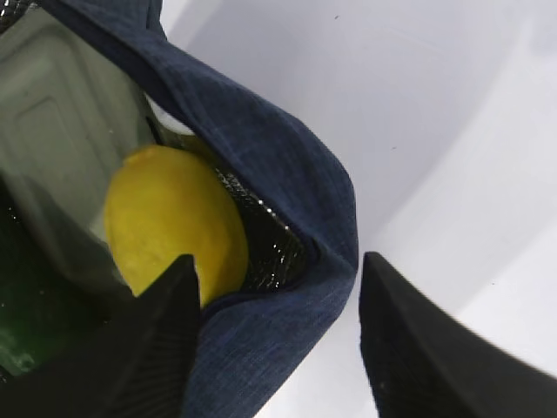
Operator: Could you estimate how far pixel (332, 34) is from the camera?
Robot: 25.2 centimeters
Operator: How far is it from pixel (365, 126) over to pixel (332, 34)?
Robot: 5.7 centimeters
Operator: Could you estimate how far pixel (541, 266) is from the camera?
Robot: 22.8 centimeters
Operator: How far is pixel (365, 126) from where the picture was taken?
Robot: 25.1 centimeters
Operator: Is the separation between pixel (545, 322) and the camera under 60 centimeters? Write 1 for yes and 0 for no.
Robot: 1
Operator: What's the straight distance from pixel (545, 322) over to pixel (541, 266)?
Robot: 3.0 centimeters
